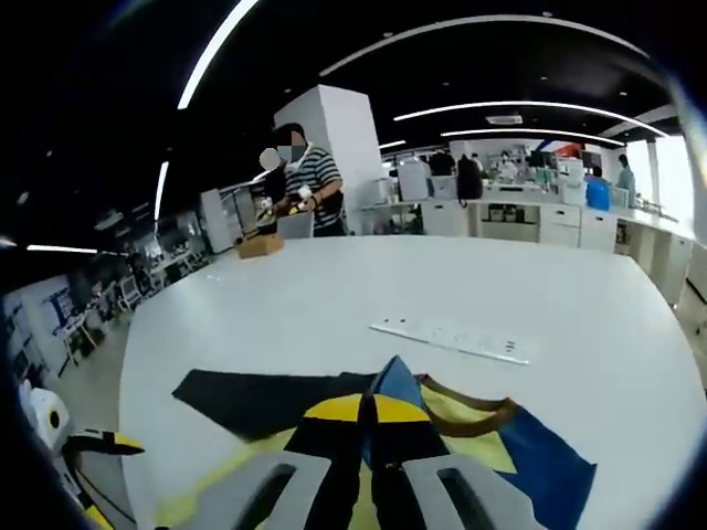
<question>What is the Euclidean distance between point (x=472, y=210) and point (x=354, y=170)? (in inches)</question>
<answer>I'd say 61.9 in.</answer>
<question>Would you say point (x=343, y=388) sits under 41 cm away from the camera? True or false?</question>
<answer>true</answer>
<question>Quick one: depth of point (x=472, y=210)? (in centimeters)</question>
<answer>Around 224.6 cm.</answer>
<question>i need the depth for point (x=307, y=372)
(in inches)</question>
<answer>Its depth is about 14.0 in.</answer>
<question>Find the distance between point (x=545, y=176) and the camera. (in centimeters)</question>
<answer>Around 343.3 cm.</answer>
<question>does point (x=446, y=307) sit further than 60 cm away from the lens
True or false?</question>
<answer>false</answer>
